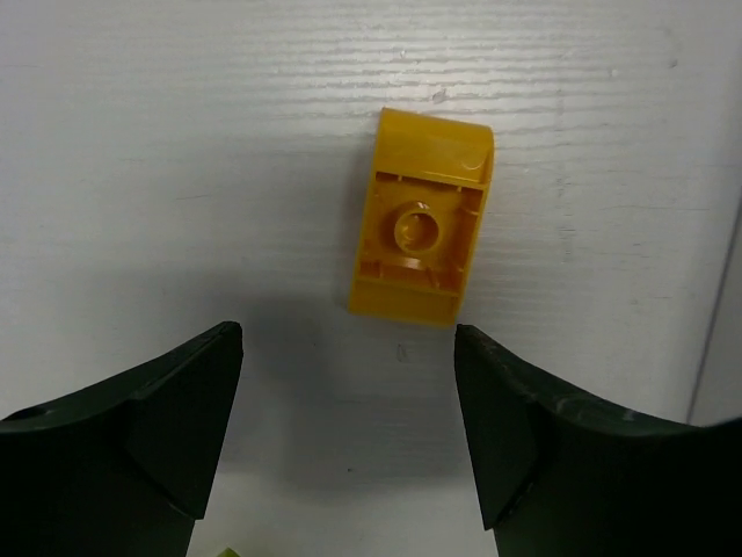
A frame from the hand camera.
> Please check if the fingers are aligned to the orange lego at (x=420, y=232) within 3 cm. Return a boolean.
false
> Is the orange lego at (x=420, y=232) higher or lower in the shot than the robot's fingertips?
higher
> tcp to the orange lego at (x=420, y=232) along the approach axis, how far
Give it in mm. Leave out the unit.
13
